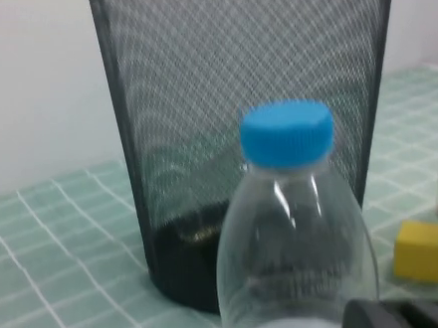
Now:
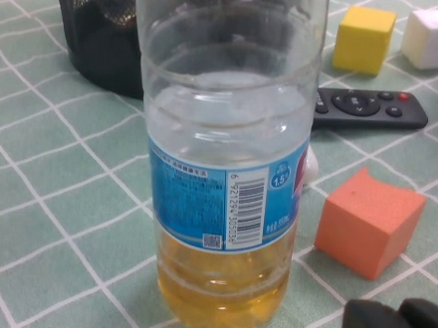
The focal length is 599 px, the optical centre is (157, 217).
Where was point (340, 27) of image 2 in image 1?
[396, 243]
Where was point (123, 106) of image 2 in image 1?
[201, 322]
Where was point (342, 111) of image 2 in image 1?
hidden
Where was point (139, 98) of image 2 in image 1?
[215, 315]
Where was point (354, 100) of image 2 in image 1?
hidden
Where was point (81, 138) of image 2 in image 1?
out of view
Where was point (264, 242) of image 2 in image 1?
out of view
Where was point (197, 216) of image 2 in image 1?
out of view
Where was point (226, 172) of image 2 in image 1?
out of view
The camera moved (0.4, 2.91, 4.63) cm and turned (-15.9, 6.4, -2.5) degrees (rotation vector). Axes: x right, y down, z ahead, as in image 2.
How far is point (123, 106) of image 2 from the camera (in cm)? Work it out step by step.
In image 1: (201, 322)
Lens distortion: small
Without the rotation = (201, 322) rotated by (15.9, -6.4, 2.5) degrees = (133, 155)
Shift in y = 155 − 106 = 49 px
Pixels from centre = 155 − 217 = -62 px
Depth = (focal length × move down − pixels from centre × move ahead) / shift = (599 × 2.91 − (-62) × 4.63) / 49 = (1743.09 − (-287.06)) / 49 = 2030.15 / 49 = 41.4 cm
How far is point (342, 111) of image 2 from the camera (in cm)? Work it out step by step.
In image 1: hidden, so can't triangulate
Estimated depth ≈ 38.7 cm
